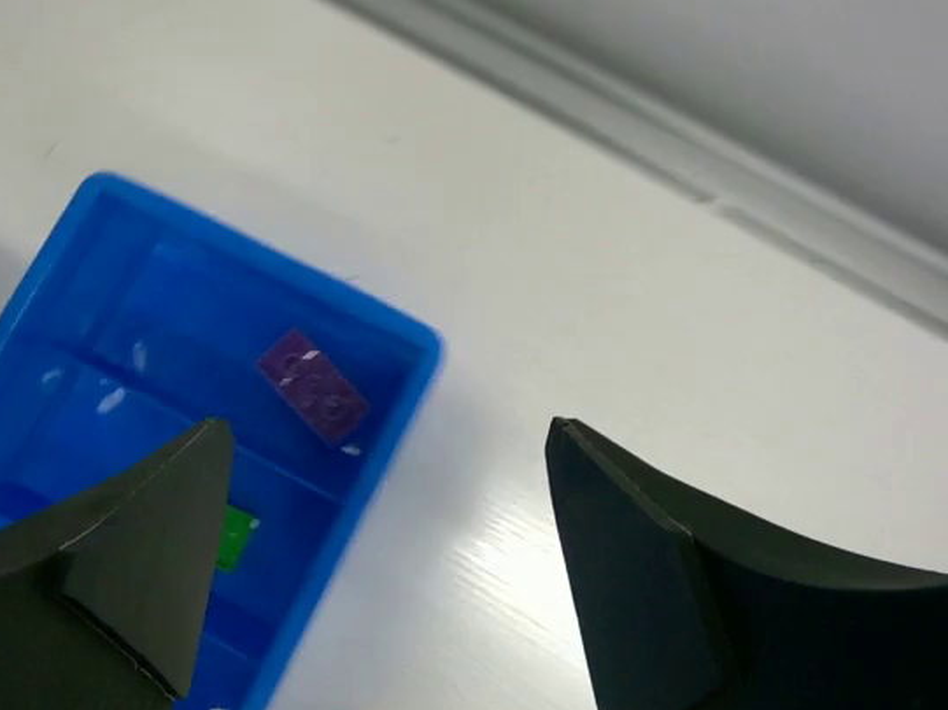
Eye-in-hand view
Does moving the blue tray at column 139, row 321 to the image centre require decreasing its x-coordinate?
No
Which side of the purple oval brick at column 300, row 370 is its far side from the gripper, left or right, as the camera sees it?
Left
If only the right half of the picture were kept, would the part of the blue tray at column 139, row 321 be cropped out?
Yes
If a hand at the photo's centre retreats from the purple oval brick at column 300, row 370, does it go left or right?
Right
